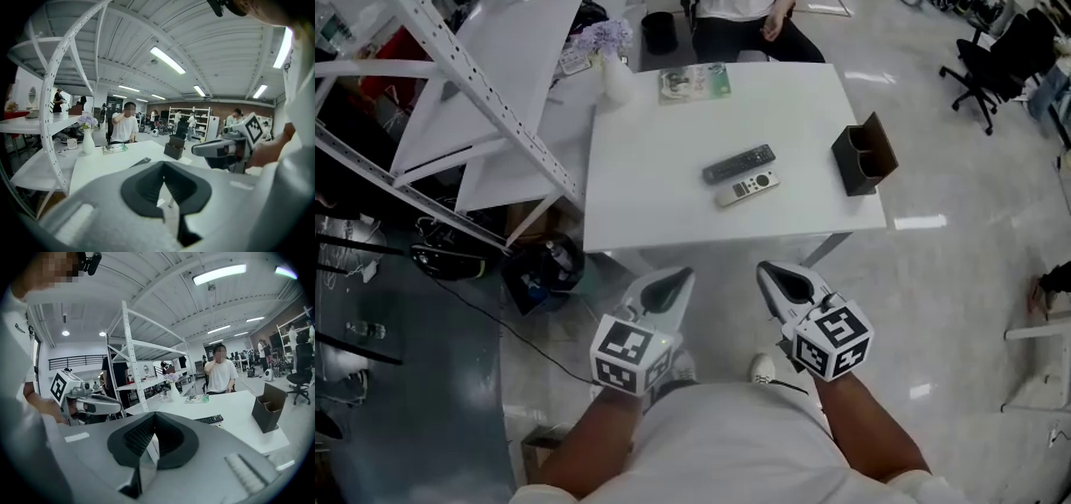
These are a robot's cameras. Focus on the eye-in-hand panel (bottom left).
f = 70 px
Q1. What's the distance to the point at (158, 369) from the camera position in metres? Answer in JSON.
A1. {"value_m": 6.07}

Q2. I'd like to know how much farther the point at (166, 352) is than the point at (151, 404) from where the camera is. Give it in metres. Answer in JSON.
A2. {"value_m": 0.33}

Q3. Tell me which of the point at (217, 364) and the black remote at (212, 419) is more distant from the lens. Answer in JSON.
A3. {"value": "point at (217, 364)"}

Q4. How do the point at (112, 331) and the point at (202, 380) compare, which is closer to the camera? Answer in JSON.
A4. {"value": "point at (112, 331)"}

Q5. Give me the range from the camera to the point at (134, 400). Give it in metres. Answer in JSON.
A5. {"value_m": 2.70}

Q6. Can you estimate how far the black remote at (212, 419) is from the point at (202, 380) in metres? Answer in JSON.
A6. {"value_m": 4.71}

